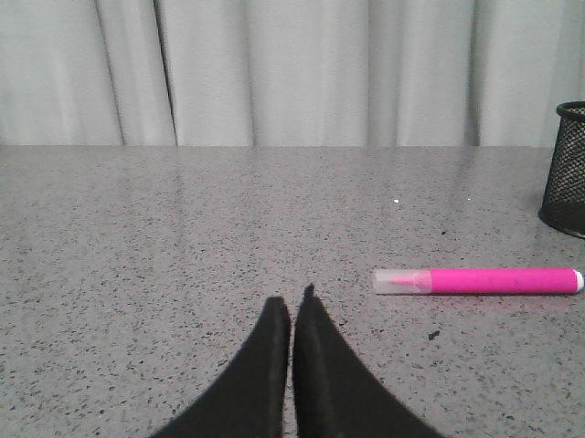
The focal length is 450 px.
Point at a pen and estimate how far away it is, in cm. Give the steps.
Position in the image: (477, 282)
Opposite edges: (478, 268), (478, 293)
Apparent span = 293 - 268 = 25 px
Real span ≈ 1.6 cm
Depth = focal length * real span / apparent span = 450 * 1.6 / 25 = 28.8 cm
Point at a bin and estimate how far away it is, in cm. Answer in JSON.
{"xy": [566, 170], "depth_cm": 36.5}
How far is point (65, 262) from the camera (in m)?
0.329
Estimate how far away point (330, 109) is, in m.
0.592
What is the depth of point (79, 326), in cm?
26.0
